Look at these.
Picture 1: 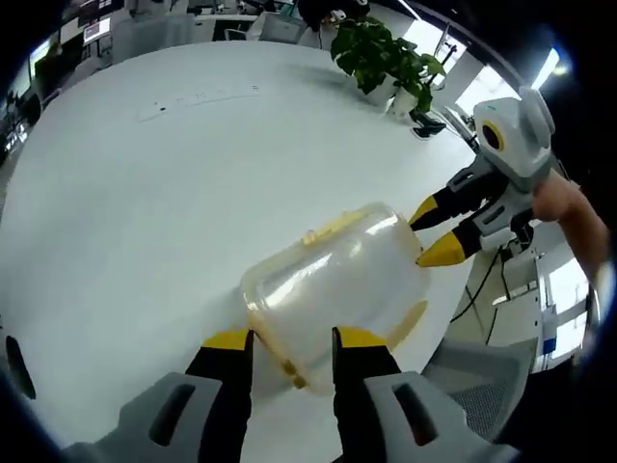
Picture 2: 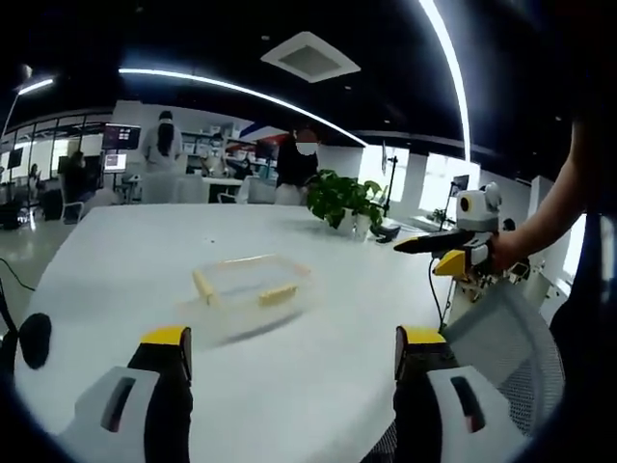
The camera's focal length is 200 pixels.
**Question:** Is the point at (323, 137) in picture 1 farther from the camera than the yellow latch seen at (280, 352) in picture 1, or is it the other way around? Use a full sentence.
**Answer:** Of the point at (323, 137) in picture 1 and the yellow latch seen at (280, 352) in picture 1, the more distant from the viewpoint is the point at (323, 137) in picture 1.

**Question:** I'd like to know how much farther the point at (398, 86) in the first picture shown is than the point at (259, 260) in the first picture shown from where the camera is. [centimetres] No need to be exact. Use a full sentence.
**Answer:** The depth of the point at (398, 86) in the first picture shown exceeds that of the point at (259, 260) in the first picture shown by 24 centimetres.

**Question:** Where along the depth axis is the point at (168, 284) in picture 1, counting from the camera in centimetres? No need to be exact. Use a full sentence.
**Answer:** From the lens, the point at (168, 284) in picture 1 is about 16 centimetres away.

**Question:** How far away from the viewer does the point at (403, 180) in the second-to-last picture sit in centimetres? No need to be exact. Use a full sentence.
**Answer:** From the lens, the point at (403, 180) in the second-to-last picture is about 37 centimetres away.

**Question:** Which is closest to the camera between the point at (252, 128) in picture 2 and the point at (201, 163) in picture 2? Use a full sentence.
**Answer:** Comparing the point at (252, 128) in picture 2 with the point at (201, 163) in picture 2, the nearer to the camera is the point at (201, 163) in picture 2.

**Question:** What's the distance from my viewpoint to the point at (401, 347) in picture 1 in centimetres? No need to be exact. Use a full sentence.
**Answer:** The distance between the lens and the point at (401, 347) in picture 1 is 21 centimetres.

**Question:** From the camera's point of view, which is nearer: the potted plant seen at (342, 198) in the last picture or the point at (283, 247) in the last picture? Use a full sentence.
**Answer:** The nearer to the camera, of the potted plant seen at (342, 198) in the last picture and the point at (283, 247) in the last picture, is the point at (283, 247) in the last picture.

